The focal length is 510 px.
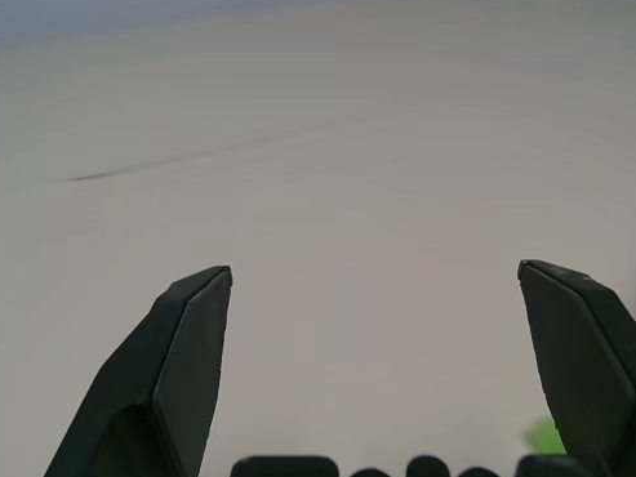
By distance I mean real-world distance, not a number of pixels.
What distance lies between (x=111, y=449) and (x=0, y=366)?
9.16 inches

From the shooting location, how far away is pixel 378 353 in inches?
10.26

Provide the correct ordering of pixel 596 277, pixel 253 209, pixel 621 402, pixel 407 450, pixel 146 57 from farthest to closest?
pixel 146 57
pixel 253 209
pixel 596 277
pixel 407 450
pixel 621 402

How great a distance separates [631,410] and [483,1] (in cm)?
91.7

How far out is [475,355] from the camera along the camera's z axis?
0.256 m

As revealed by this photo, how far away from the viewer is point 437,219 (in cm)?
35.5

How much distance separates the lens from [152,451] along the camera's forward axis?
0.281 feet

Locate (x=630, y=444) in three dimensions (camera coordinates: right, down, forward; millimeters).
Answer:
(49, 32, 77)

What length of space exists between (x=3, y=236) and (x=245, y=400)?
23.8 centimetres

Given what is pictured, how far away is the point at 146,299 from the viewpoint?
0.302 m

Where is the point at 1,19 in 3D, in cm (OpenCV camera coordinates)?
(-48.3, -33.4, 80.5)

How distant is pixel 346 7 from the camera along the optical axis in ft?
2.866

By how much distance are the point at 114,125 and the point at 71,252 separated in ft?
0.705

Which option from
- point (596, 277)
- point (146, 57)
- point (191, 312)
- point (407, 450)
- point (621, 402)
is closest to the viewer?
point (621, 402)

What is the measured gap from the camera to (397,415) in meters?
0.230

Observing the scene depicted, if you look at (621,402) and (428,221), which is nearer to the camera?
(621,402)

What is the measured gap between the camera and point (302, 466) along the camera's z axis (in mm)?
66

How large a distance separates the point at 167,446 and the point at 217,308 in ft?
0.125

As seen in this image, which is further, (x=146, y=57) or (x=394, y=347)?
(x=146, y=57)

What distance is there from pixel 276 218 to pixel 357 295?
0.326 ft

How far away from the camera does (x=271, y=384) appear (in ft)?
0.810

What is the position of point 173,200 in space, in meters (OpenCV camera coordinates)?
(-0.111, -0.029, 0.395)

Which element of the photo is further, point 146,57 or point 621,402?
point 146,57
